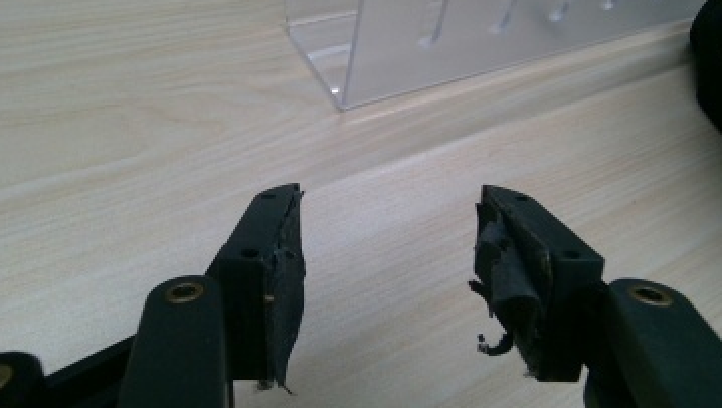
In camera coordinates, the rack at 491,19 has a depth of 0.191 metres.
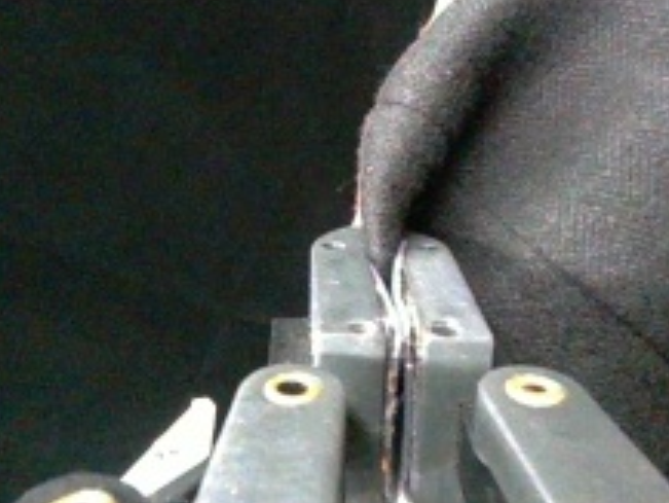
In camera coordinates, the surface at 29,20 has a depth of 1.054 metres.
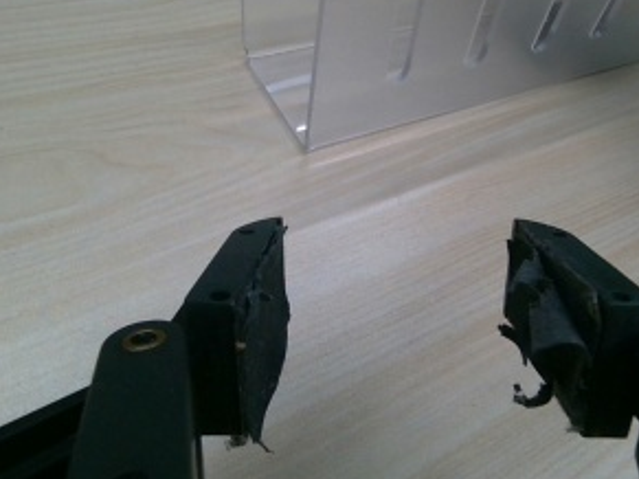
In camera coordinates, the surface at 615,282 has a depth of 0.074 metres.
